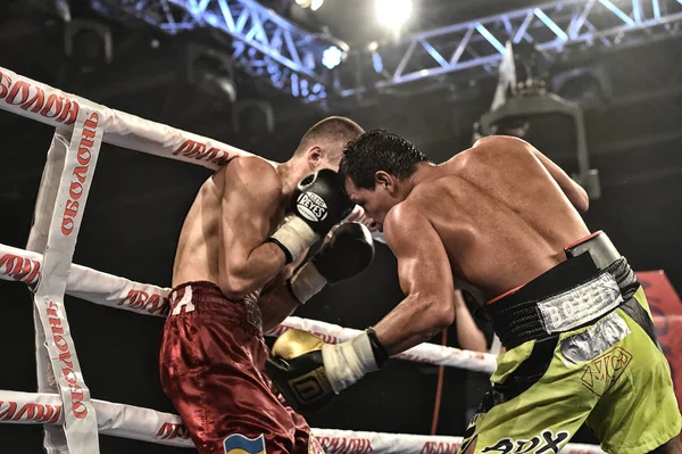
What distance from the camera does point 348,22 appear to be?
17.9 ft

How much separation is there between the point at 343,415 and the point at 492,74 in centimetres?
330

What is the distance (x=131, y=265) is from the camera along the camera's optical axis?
15.2 feet

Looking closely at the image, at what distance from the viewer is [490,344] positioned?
154 inches

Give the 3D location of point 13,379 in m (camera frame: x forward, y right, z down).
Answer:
(3.36, -1.38, 0.64)

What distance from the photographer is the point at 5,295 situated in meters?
3.44

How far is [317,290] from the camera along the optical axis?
216 cm

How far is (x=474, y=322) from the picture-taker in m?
3.58

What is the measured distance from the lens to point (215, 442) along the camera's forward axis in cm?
170

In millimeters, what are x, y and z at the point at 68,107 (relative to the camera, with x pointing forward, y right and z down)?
(1630, -558, -245)

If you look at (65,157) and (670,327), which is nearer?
(65,157)

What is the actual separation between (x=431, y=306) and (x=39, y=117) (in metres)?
0.88

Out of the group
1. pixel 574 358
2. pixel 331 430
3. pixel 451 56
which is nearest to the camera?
pixel 574 358

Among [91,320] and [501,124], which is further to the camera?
[501,124]

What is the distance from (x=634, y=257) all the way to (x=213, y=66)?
390 cm

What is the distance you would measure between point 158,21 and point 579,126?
2.73 meters

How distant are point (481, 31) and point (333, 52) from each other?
107 centimetres

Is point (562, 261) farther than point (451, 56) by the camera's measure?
No

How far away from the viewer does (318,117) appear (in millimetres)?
6344

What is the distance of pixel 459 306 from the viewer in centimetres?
351

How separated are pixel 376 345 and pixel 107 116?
75 cm

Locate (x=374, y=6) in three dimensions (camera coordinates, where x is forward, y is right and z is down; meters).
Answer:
(5.38, 0.23, -1.49)

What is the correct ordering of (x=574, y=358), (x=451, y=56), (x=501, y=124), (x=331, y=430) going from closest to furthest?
(x=574, y=358)
(x=331, y=430)
(x=501, y=124)
(x=451, y=56)
